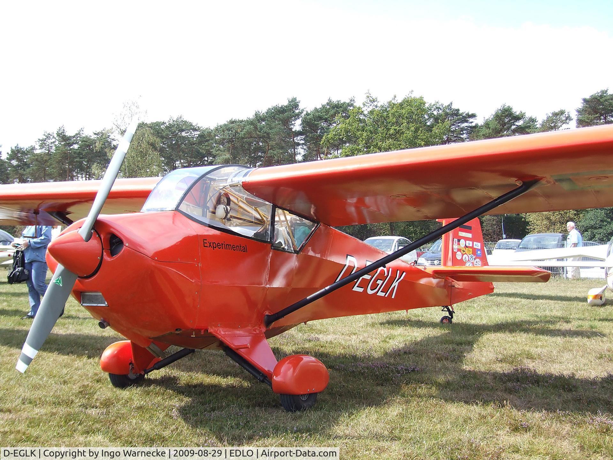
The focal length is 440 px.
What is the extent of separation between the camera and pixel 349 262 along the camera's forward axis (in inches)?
212

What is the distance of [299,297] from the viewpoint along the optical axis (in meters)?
4.82

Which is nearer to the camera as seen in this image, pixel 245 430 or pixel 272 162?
pixel 245 430

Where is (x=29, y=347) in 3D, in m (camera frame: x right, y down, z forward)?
(-2.04, 0.87, 3.26)

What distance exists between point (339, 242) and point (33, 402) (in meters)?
3.47

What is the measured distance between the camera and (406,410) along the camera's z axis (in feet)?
12.8

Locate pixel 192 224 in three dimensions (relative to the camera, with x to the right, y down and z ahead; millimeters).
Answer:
(-949, -44, 3676)

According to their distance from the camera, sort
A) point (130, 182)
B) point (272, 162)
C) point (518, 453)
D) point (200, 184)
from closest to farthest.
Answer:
1. point (518, 453)
2. point (200, 184)
3. point (130, 182)
4. point (272, 162)

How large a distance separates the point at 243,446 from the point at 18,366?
172 centimetres

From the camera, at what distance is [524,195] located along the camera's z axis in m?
4.49

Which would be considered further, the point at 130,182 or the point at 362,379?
the point at 130,182

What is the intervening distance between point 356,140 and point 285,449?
4384cm

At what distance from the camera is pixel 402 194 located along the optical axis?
4516 mm

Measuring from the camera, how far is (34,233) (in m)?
8.02

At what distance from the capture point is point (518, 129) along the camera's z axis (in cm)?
5119

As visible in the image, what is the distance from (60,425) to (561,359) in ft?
18.4

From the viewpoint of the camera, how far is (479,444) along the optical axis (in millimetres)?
3182

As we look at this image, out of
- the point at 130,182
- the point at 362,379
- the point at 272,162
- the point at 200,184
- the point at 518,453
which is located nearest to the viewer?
the point at 518,453

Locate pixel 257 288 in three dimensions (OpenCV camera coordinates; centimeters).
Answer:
(-46, 55, 420)

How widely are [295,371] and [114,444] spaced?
1.47 meters

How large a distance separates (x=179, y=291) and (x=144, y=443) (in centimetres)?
111

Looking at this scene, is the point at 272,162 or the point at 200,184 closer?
the point at 200,184

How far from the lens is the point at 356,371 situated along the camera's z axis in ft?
17.0
